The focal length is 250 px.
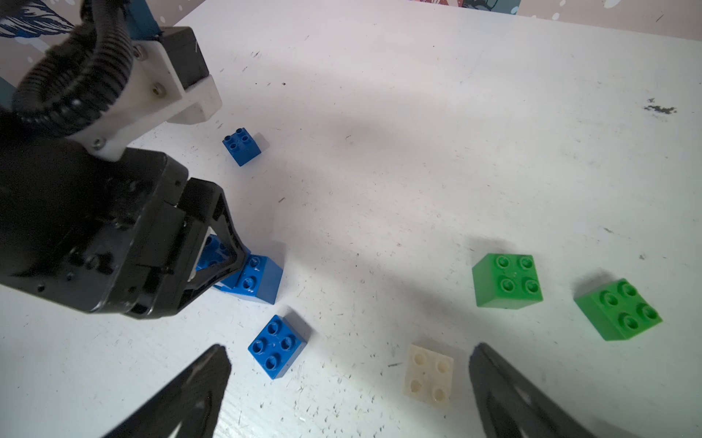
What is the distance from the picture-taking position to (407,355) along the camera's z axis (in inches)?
7.86

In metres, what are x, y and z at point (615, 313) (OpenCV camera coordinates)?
(0.195, 0.067, 0.180)

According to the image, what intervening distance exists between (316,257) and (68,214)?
6.75 inches

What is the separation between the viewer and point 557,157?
10.43 inches

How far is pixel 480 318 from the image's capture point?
0.206m

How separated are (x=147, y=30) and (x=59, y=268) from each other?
118mm

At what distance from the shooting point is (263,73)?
0.388 m

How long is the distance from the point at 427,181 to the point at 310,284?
0.159 m

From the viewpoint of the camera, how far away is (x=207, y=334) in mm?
224

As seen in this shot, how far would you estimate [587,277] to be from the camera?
0.210 metres

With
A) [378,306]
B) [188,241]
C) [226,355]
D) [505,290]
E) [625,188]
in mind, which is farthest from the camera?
[625,188]

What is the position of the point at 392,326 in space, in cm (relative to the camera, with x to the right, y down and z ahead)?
(3.7, 8.8, 21.0)

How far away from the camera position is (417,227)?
9.71 inches

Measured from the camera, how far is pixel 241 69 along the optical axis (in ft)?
1.313

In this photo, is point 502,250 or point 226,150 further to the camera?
point 226,150

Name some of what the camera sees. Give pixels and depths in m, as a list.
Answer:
- fat ribbed black hose (57,99): 0.080 m
- white plate (168,87): 0.141 m

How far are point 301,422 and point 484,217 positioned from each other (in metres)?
0.231

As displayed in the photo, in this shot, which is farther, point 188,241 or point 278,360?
point 278,360
